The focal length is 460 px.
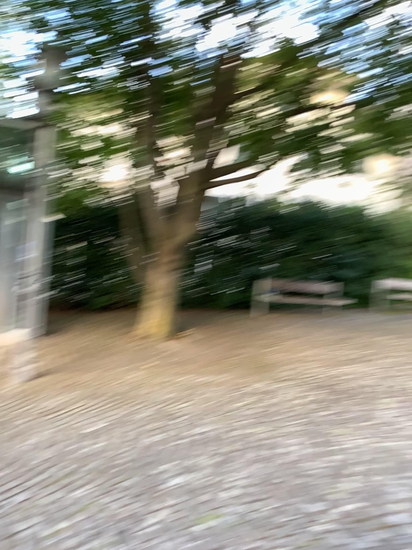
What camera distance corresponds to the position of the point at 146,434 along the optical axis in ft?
10.8

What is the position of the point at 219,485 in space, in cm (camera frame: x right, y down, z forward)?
(8, 121, 254)

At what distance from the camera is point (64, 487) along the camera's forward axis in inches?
98.2

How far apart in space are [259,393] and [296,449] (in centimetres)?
131

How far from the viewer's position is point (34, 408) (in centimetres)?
386

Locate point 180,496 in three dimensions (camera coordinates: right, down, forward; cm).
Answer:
(-13, 121, 242)

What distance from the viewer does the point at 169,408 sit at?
388 cm

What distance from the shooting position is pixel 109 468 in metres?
2.73

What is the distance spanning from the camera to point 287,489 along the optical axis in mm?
2490

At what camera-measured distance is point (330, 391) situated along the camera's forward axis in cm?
437

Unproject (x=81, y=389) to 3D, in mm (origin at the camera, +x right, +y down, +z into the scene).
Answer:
(-1188, 1151, 4375)

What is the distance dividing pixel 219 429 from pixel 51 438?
120 cm

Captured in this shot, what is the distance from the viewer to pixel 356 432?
10.9 ft

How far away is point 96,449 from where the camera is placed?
3.01m
